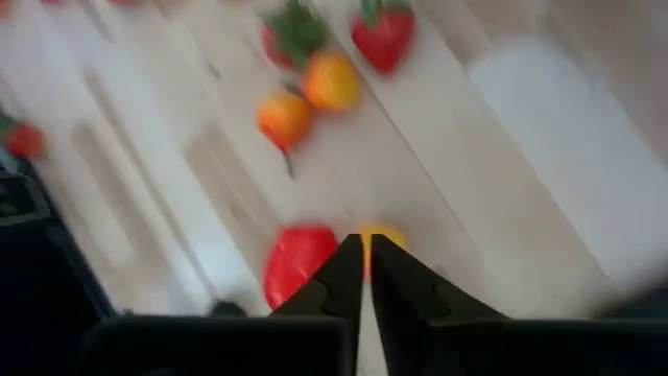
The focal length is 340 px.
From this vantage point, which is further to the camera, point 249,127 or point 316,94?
point 249,127

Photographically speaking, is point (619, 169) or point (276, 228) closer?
point (619, 169)

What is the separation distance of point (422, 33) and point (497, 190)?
0.09 meters

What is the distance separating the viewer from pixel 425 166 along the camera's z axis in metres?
0.18

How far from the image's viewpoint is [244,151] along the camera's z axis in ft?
0.73

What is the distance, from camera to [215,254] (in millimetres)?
240

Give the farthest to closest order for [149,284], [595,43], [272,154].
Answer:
[149,284] → [272,154] → [595,43]

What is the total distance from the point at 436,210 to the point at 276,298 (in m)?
0.10

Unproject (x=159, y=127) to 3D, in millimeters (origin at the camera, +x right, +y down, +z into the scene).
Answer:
(-127, -45, 244)

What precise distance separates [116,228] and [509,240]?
11.14 inches

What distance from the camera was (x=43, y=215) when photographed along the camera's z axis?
0.909 feet

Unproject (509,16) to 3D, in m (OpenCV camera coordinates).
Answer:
(0.085, -0.085, 0.163)

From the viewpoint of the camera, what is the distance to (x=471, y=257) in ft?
0.60

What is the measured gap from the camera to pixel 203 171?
0.772ft

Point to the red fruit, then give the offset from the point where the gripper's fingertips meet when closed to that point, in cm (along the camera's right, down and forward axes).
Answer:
[295,261], offset (-3.3, 2.2, 8.7)

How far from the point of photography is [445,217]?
18.5 centimetres

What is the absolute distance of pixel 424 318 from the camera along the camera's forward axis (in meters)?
0.06

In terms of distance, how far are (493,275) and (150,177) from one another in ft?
0.79
